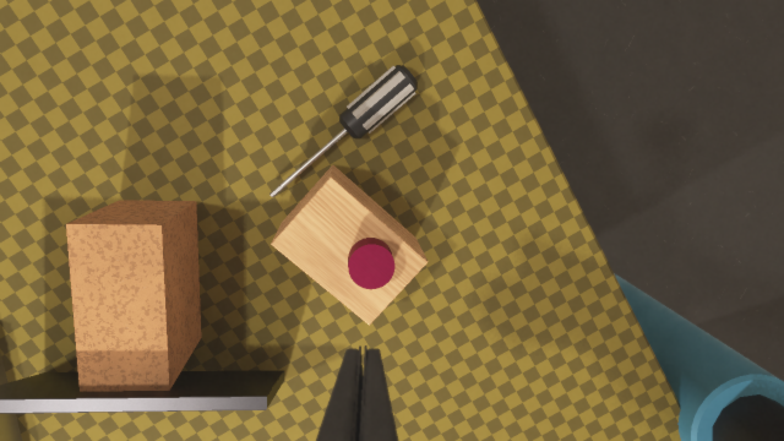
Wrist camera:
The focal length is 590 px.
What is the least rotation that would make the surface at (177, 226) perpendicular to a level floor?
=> 0 deg
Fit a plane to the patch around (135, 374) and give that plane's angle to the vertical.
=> 90 deg
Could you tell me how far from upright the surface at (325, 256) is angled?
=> 90 deg
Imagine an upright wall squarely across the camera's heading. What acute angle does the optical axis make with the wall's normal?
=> 78 deg
